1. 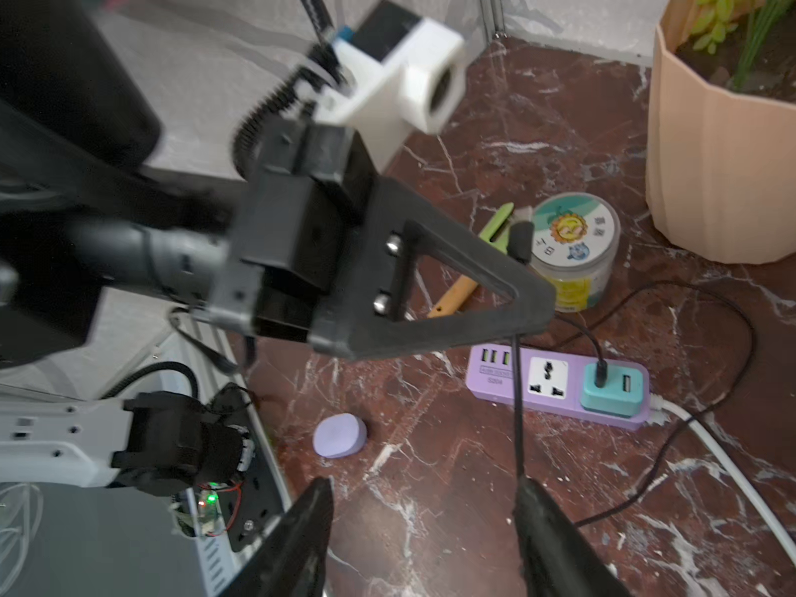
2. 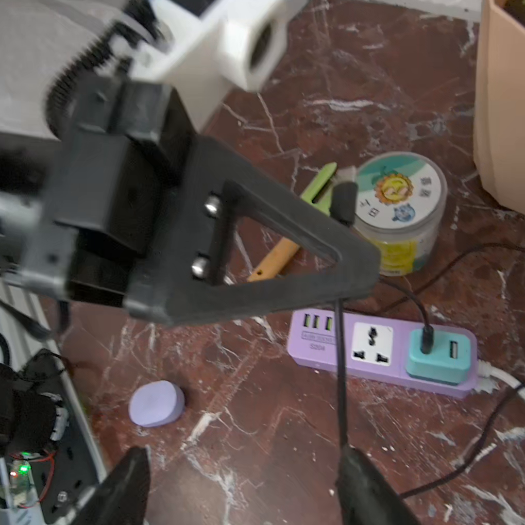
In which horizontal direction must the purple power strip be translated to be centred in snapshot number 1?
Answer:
Left.
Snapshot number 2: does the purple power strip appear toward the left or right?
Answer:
Right.
